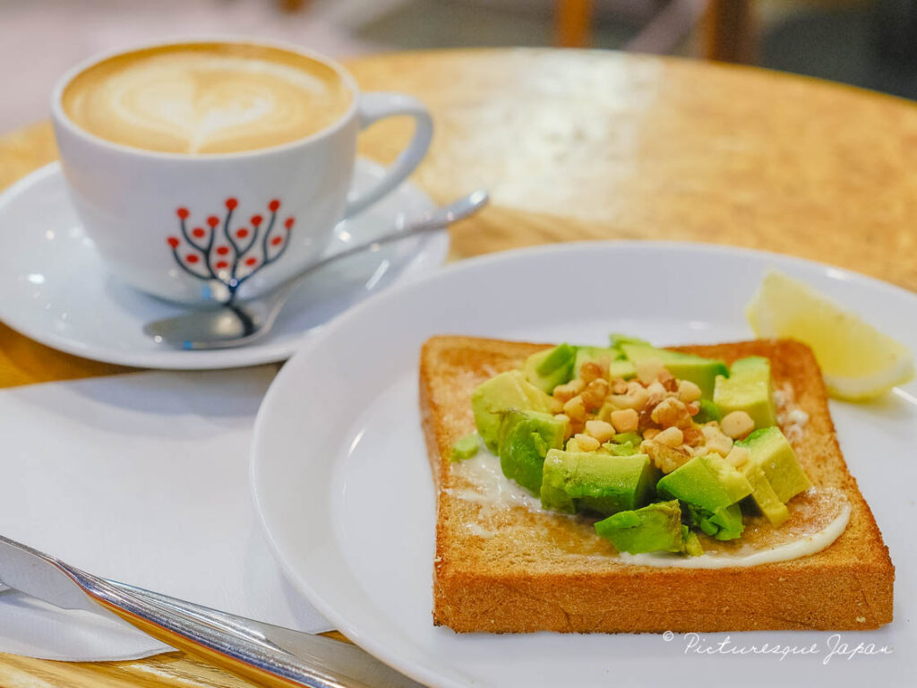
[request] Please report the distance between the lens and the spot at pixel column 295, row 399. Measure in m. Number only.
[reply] 0.421
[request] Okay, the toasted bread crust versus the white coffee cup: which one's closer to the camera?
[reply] toasted bread crust
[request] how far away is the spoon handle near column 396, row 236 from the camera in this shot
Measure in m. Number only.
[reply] 0.508
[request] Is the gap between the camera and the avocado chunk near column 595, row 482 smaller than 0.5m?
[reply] Yes
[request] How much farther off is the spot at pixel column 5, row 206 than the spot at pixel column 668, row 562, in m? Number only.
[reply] 0.146
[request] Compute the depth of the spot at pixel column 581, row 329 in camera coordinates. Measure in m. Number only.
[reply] 0.475
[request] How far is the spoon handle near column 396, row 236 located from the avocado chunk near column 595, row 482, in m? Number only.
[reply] 0.162
